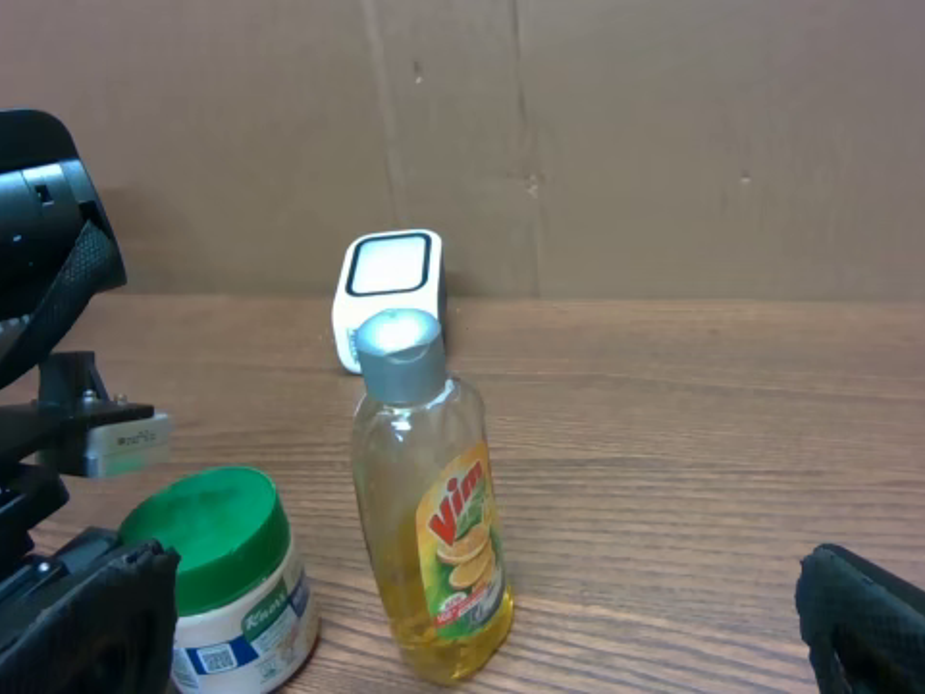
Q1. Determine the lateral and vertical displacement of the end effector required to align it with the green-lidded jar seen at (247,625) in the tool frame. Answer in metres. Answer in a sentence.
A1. To line the gripper up with the green-lidded jar seen at (247,625) in its own frame, it should move 0.103 m to the left and 0.137 m down.

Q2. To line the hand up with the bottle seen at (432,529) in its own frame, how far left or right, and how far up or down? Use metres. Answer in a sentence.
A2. The sideways and vertical offset from the gripper's axis to the bottle seen at (432,529) is 0.026 m to the left and 0.088 m down.

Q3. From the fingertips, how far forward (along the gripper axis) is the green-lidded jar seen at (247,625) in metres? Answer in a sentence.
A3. The fingertips would draw even with the green-lidded jar seen at (247,625) after a forward move of 0.109 m.

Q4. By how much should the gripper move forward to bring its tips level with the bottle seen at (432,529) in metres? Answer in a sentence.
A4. To be level with the bottle seen at (432,529), the gripper must still advance 0.111 m.

